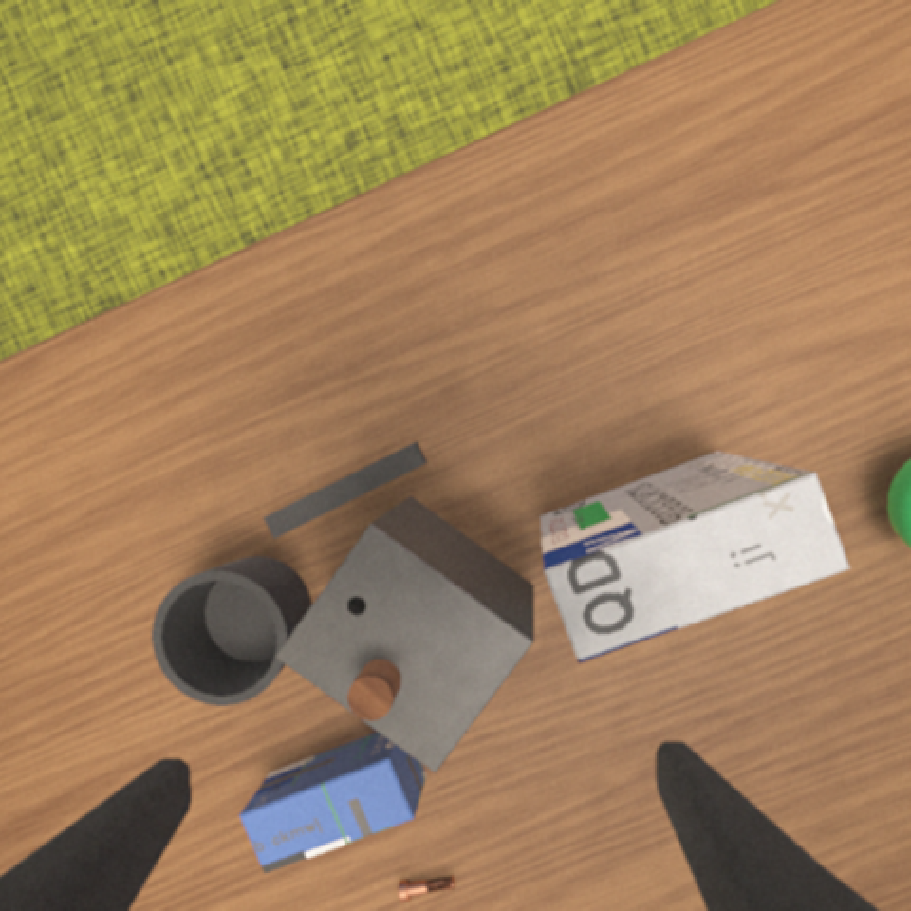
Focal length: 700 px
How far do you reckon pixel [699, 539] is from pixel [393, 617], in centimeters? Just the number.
9

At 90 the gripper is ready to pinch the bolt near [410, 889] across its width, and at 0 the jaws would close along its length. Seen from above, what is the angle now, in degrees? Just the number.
11

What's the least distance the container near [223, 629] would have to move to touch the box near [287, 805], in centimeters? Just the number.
4

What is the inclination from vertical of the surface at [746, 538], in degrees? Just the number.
90

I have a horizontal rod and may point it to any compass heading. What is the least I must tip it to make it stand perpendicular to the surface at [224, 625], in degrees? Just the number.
90

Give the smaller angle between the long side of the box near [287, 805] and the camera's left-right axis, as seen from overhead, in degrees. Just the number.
22

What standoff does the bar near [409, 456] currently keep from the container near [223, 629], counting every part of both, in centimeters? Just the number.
1

